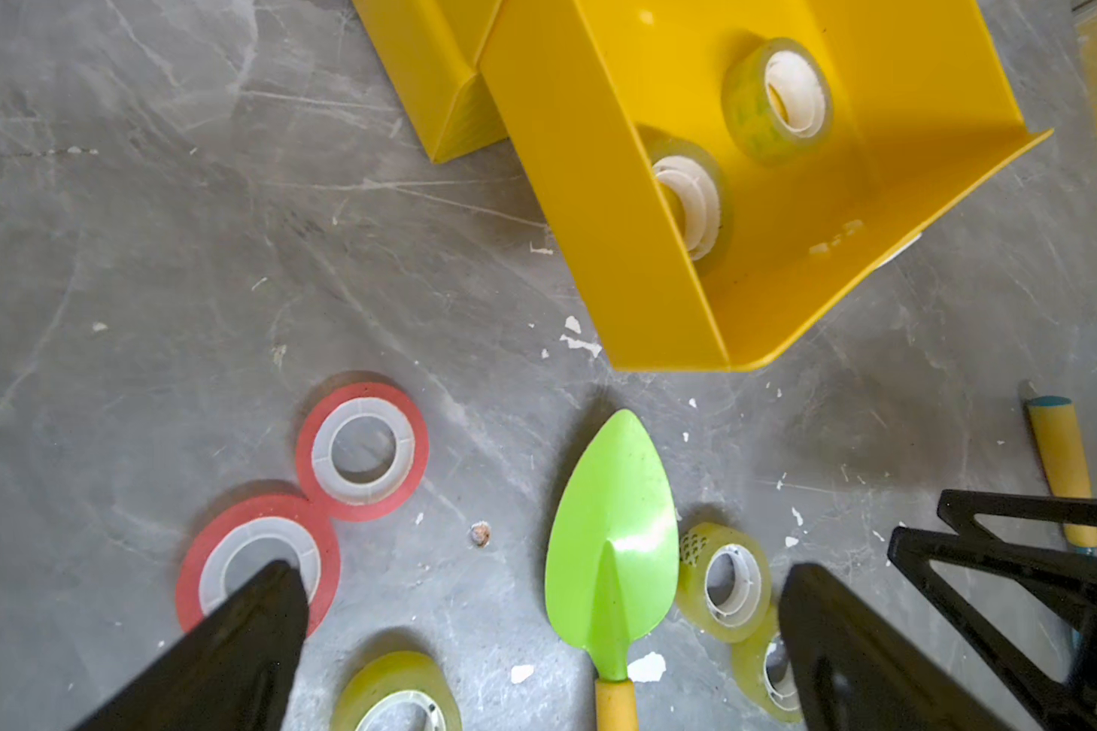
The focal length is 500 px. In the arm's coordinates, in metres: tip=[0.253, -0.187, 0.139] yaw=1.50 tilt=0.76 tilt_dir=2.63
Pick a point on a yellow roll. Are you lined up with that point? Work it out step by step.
Yellow roll: at (730, 621)
Spot straight below the gripper: (416, 494)
Gap right in the picture ≈ 0.152 m
Gap up in the picture ≈ -0.061 m
Picture right, in the arm's axes = (cos(yaw), sin(yaw)) = (cos(1.50), sin(1.50)) = (0.071, 0.997)
Picture up, in the arm's axes = (-sin(yaw), cos(yaw)) = (-0.997, 0.071)
Move = gap right × picture right + gap up × picture up = 0.152 × (0.071, 0.997) + (-0.061) × (-0.997, 0.071) = (0.072, 0.147) m
Target = tip + move = (0.253, -0.187) + (0.072, 0.147) = (0.325, -0.040) m
Length of the move = √(0.072² + 0.147²) = 0.164 m
Lined up (within 0.02 m)? 0.164 ≥ 0.02, so no
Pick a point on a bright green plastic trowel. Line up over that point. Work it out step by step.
Bright green plastic trowel: at (615, 527)
Spot straight below the gripper: (416, 494)
Gap right in the picture ≈ 0.096 m
Gap up in the picture ≈ -0.019 m
Picture right, in the arm's axes = (cos(yaw), sin(yaw)) = (cos(1.50), sin(1.50)) = (0.071, 0.997)
Picture up, in the arm's axes = (-sin(yaw), cos(yaw)) = (-0.997, 0.071)
Move = gap right × picture right + gap up × picture up = 0.096 × (0.071, 0.997) + (-0.019) × (-0.997, 0.071) = (0.026, 0.094) m
Target = tip + move = (0.253, -0.187) + (0.026, 0.094) = (0.279, -0.093) m
Length of the move = √(0.026² + 0.094²) = 0.098 m
Lined up before moving (within 0.02 m)? 0.098 ≥ 0.02, so no
